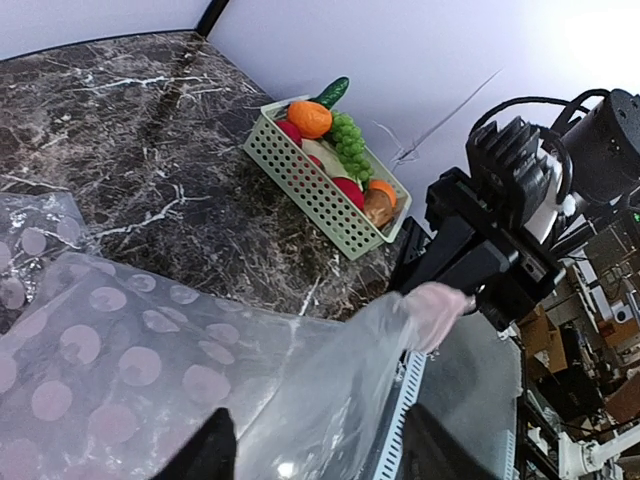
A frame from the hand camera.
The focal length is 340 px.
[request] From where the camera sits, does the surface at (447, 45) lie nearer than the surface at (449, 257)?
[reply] nope
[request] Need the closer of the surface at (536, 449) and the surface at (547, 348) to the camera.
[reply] the surface at (536, 449)
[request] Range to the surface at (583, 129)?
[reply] 161mm
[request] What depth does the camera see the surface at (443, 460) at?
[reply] 60mm
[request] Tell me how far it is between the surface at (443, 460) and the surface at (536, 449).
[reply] 887mm
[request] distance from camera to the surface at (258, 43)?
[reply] 739mm
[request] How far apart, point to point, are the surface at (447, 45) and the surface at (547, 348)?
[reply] 3187mm
